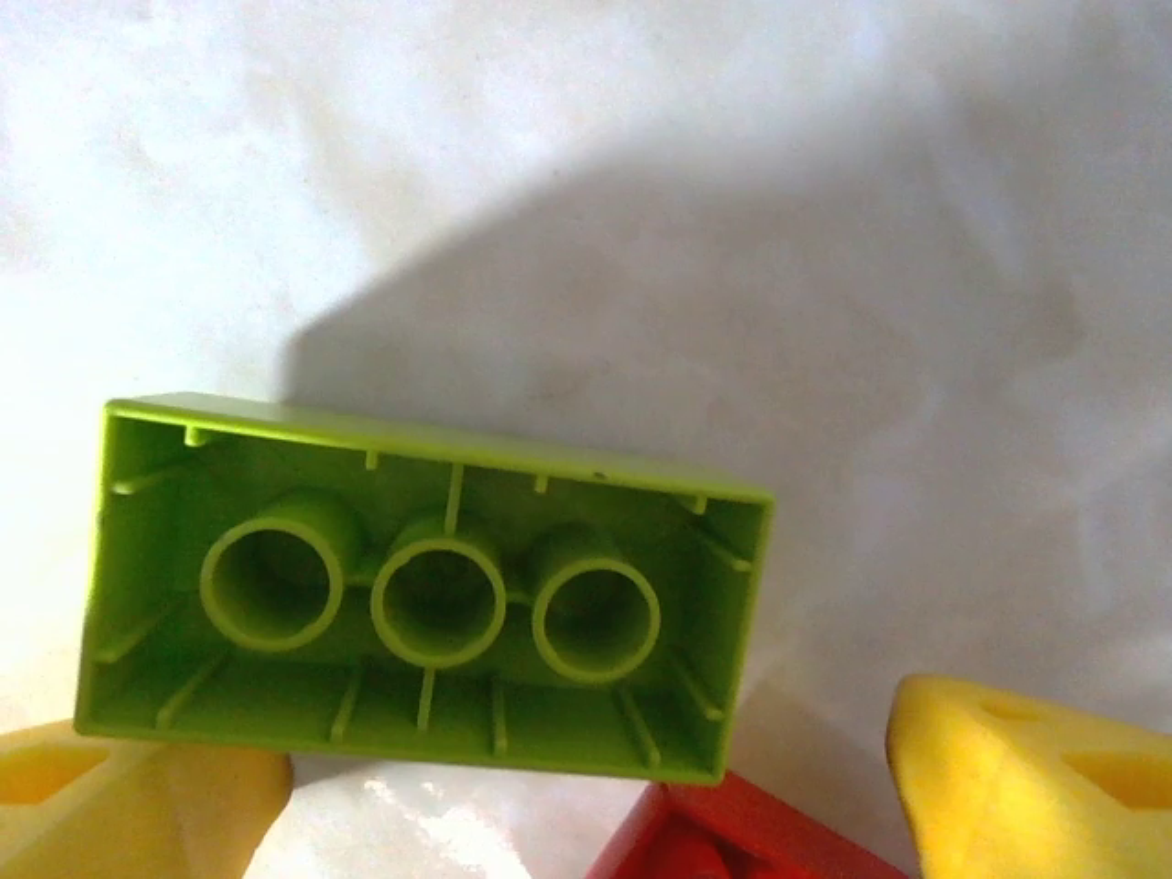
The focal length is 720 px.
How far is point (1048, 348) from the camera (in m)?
0.10
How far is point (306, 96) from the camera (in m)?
0.08
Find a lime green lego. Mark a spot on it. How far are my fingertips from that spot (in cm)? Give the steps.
Where the fingertips would meet: pixel (580, 708), depth: about 9.4 cm
Lime green lego: pixel (396, 641), depth: about 7.1 cm
Forward = object depth - fingertip depth = 7.1 - 9.4 = -2.3 cm
Right of the fingertips: about -1.8 cm
Down from the fingertips: about -1.5 cm
Total distance = sqrt(forward^2 + right^2 + down^2) = sqrt((-2.3)^2 + (-1.8)^2 + (-1.5)^2) = 3.3 cm
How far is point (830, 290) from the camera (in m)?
0.10
